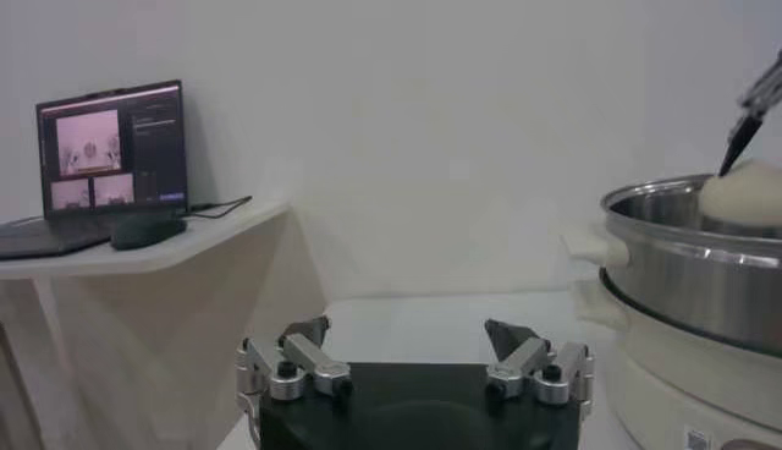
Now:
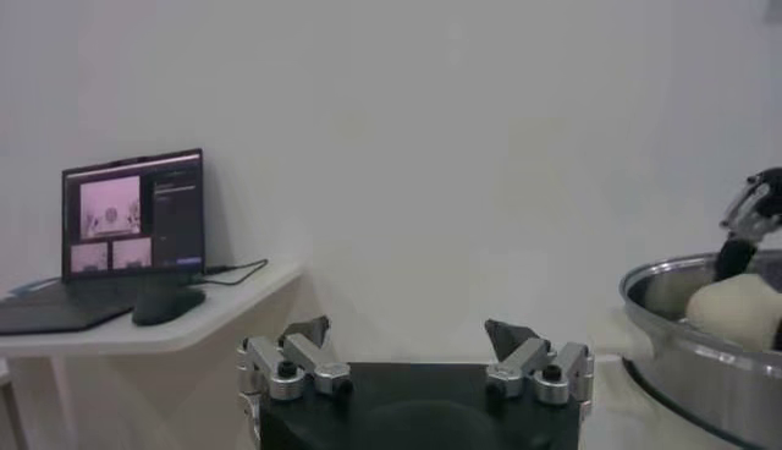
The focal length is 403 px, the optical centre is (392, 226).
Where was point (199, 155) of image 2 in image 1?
[178, 87]
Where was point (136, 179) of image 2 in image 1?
[113, 112]
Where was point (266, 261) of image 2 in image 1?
[251, 197]
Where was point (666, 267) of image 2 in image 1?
[650, 188]
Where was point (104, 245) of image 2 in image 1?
[85, 181]
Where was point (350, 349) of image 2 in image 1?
[335, 288]
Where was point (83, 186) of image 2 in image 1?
[59, 120]
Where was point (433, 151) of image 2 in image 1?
[421, 81]
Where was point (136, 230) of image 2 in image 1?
[116, 166]
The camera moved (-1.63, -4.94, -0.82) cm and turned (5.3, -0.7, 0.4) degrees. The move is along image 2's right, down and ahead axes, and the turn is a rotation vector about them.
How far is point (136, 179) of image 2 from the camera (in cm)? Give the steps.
In image 1: (113, 112)
Lens distortion: small
Corrected for the turn = (113, 112) rotated by (-5.3, 0.7, -0.4) degrees = (125, 154)
Disparity in y = 154 - 179 = -25 px
Pixels from centre = 154 - 226 = -72 px
Depth = (focal length · move down - pixels from centre · move ahead) / disparity = (403 · (-4.94) - (-72) · (-0.82)) / (-25) = (-1990.82 - 59.04) / (-25) = -2049.86 / (-25) = 82.0 cm
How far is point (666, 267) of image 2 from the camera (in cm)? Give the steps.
In image 1: (650, 188)
Lens distortion: small
Corrected for the turn = (650, 188) rotated by (-5.3, 0.7, -0.4) degrees = (656, 223)
Disparity in y = 223 - 267 = -44 px
Pixels from centre = 223 - 226 = -3 px
Depth = (focal length · move down - pixels from centre · move ahead) / disparity = (403 · (-4.94) - (-3) · (-0.82)) / (-44) = (-1990.82 - 2.46) / (-44) = -1993.28 / (-44) = 45.3 cm
